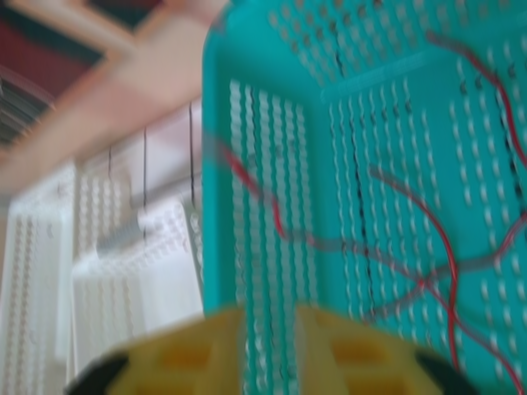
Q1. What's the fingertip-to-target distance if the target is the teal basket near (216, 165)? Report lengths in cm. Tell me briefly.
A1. That's about 14.1 cm.

